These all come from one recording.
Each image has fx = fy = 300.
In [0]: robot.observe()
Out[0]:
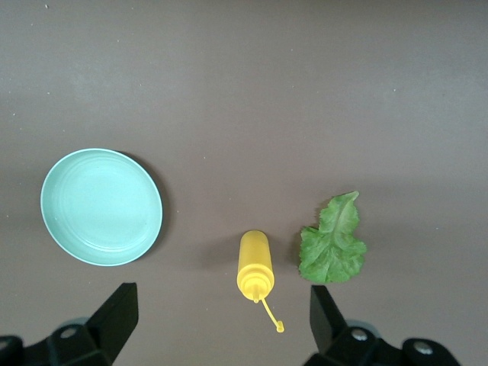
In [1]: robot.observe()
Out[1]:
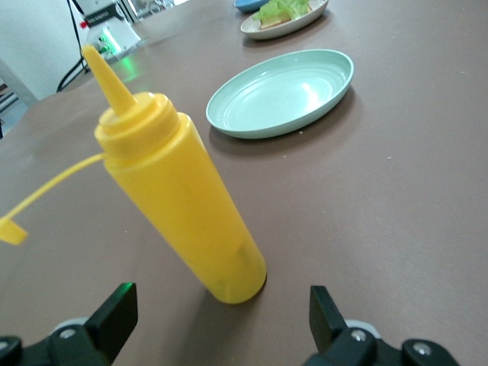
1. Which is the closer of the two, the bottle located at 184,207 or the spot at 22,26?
The bottle located at 184,207.
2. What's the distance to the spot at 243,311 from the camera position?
Approx. 20.7 cm.
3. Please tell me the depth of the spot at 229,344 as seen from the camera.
Approx. 19.4 cm.
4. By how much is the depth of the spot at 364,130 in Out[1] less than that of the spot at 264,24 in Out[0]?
13.8 cm.
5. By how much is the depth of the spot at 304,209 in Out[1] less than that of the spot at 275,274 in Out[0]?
26.6 cm.
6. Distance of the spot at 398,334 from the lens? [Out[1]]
Approx. 16.5 cm.
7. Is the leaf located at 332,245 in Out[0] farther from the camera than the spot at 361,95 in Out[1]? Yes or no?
Yes.
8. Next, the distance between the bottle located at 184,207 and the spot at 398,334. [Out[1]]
Approx. 13.9 cm.
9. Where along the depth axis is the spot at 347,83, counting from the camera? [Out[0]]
Approx. 45.4 cm.
